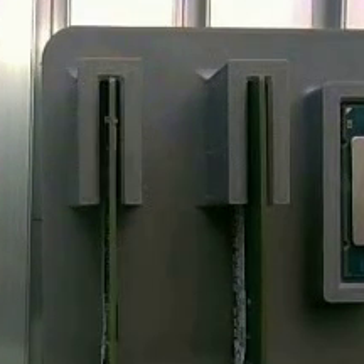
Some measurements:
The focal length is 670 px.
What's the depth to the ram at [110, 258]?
165 mm.

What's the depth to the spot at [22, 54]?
186 mm.

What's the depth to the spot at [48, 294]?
179 mm.

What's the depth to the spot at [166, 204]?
183 mm.

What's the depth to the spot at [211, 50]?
190 mm.

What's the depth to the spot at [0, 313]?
180 mm.

